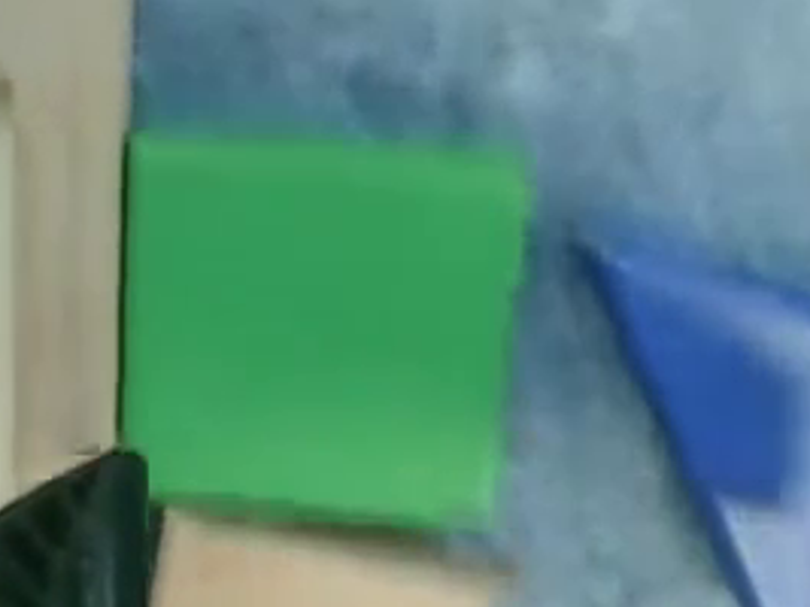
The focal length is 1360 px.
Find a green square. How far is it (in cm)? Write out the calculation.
Location: (323, 289)
Opposite edges: (124, 318), (509, 342)
Size in the image = √((509 - 124)² + (342 - 318)²) = 386 px
Real size ≈ 3.4 cm
Depth = focal length · real size / size in the image = 1360 · 3.4 / 386 = 12.0 cm
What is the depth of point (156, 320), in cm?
12.3
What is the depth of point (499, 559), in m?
0.138
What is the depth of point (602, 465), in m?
0.134
